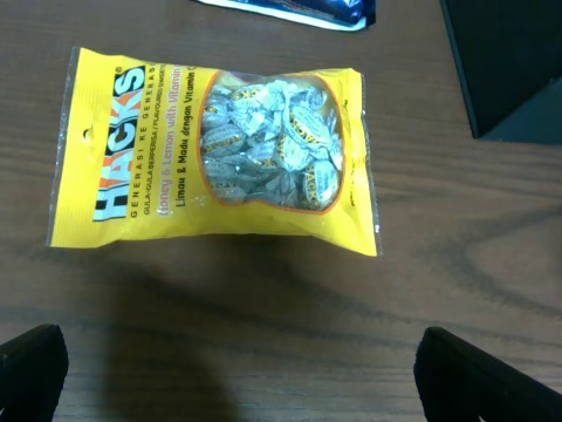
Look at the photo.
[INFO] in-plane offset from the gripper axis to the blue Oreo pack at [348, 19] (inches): 3.0 right, 3.0 up
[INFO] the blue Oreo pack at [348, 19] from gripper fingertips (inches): 9.7
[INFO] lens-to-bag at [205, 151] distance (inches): 7.3
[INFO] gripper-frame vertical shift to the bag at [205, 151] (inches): 0.6 up
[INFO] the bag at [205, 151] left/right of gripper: left
